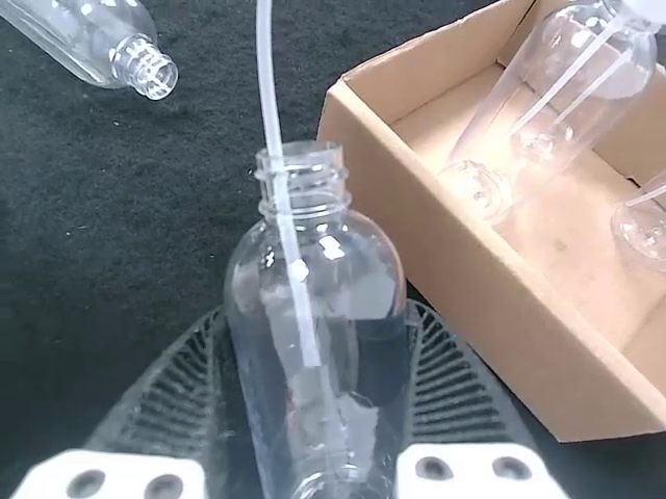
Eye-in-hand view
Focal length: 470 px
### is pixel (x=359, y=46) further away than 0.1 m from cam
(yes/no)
yes

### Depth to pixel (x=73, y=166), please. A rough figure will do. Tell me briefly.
0.19 m or so.

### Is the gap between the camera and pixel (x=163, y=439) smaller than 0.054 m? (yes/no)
no

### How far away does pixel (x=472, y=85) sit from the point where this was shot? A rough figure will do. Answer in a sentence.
The depth is 0.26 m.

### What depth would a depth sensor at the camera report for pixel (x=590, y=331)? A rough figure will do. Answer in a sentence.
The camera is 0.15 m from pixel (x=590, y=331).

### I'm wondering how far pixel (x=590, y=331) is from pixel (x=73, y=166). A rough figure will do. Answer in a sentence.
I get 0.20 m.

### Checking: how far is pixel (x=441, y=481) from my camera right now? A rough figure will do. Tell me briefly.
Approximately 0.09 m.

